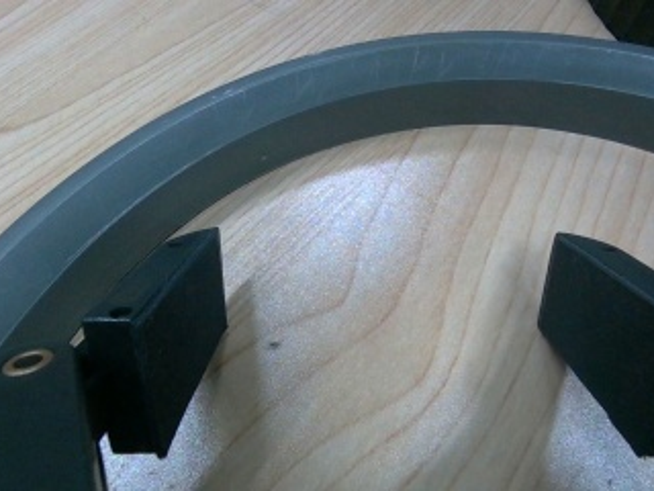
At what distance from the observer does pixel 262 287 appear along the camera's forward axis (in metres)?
0.11

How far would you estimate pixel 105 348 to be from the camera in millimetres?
62

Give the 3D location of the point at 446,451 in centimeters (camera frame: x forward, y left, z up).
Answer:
(8.9, -2.4, -4.2)

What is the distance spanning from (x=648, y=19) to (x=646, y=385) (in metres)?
0.13

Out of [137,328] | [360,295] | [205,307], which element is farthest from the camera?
[360,295]

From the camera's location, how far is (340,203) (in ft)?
0.39

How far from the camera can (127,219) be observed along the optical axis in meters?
0.10

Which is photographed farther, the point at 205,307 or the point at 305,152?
the point at 305,152

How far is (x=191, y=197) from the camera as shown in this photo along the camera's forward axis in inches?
4.31

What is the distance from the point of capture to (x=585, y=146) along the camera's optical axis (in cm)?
12.5

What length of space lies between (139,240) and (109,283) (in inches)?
0.52

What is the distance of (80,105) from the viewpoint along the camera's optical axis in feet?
0.45

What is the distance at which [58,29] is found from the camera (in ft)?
0.50

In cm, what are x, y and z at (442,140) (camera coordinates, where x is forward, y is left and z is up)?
(12.7, -3.3, 3.0)

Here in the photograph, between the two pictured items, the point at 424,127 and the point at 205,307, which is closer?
the point at 205,307

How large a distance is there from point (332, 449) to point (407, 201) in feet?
0.21

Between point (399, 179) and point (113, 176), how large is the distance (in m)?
0.07
